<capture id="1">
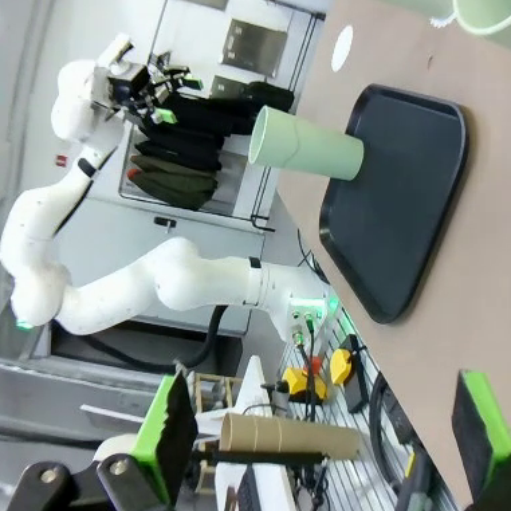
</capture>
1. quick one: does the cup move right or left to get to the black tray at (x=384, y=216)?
Right.
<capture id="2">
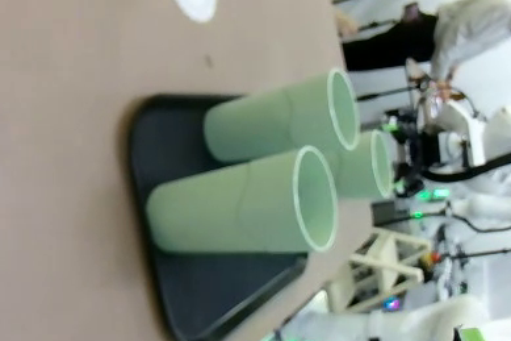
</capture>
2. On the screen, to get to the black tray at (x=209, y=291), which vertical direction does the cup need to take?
Down.
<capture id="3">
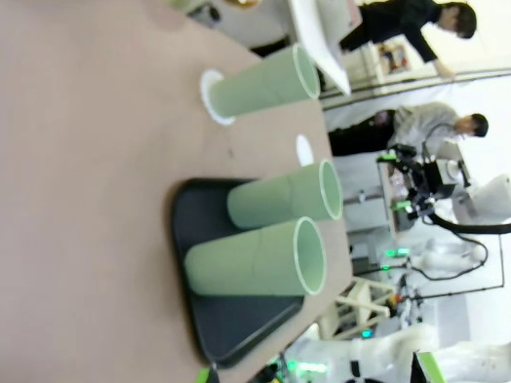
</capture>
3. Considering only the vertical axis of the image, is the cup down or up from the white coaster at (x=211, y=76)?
Down.
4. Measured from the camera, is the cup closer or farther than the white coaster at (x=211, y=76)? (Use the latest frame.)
Closer.
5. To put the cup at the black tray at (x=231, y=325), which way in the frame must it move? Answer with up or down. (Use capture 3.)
Down.
